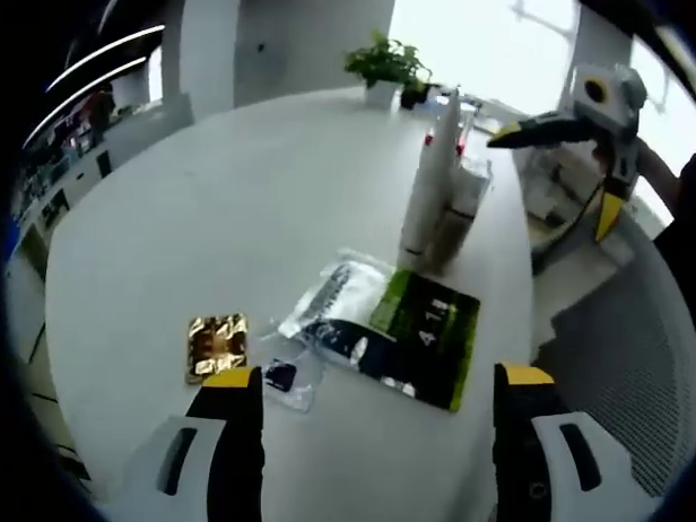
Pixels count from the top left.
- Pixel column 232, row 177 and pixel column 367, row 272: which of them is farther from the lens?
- pixel column 232, row 177
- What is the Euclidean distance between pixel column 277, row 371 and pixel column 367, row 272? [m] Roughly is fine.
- 0.13 metres
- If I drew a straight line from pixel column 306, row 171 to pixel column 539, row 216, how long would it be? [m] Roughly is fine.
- 2.35 metres
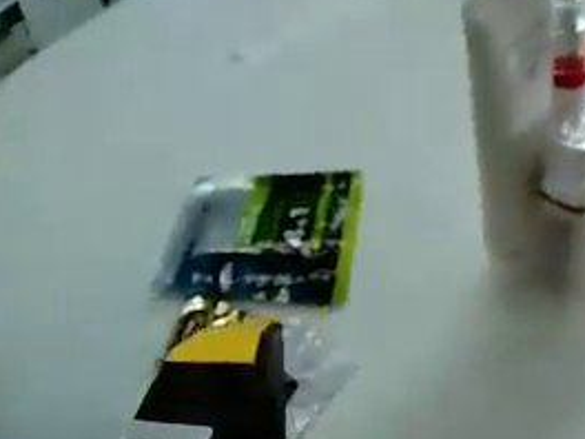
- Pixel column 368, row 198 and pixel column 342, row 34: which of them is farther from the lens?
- pixel column 342, row 34
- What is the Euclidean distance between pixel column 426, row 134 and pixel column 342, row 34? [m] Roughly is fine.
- 0.22 metres
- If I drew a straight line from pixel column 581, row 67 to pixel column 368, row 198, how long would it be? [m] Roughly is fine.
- 0.19 metres
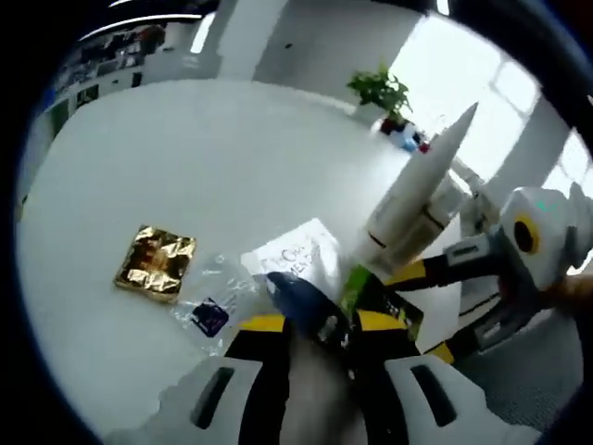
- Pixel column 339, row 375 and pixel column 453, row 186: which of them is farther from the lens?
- pixel column 453, row 186
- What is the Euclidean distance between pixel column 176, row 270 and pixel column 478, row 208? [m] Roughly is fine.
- 2.35 metres
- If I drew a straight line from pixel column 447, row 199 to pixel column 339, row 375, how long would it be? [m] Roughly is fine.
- 0.16 metres
